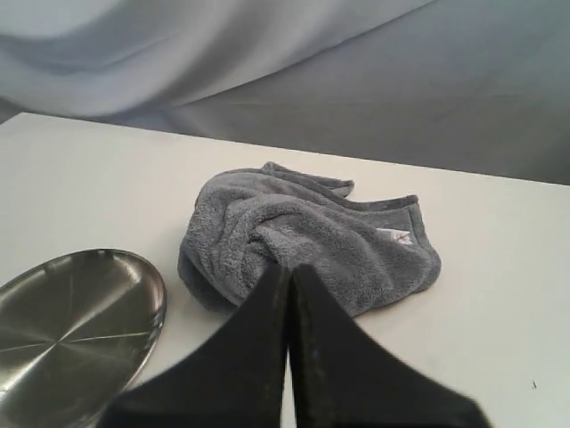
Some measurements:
### Estimate the distance from the fingertips to the towel at x=258, y=218. Give it in centimetres. Reply in plain English.
That's about 32.5 cm.

